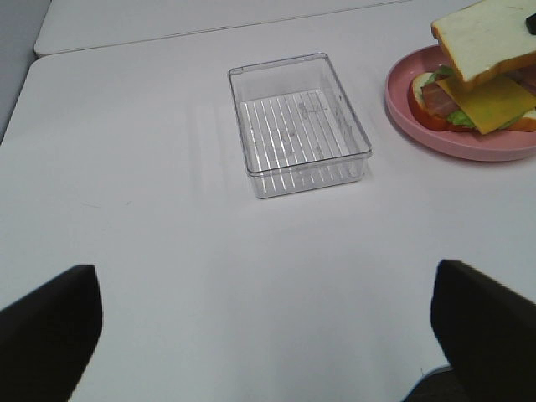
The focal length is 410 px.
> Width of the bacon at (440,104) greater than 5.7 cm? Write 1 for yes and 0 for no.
0
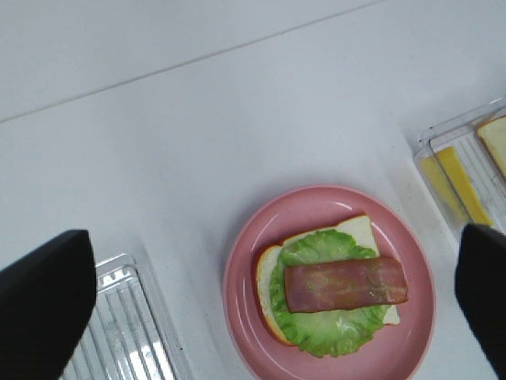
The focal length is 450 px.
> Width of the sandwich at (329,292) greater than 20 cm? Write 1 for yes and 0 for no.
0
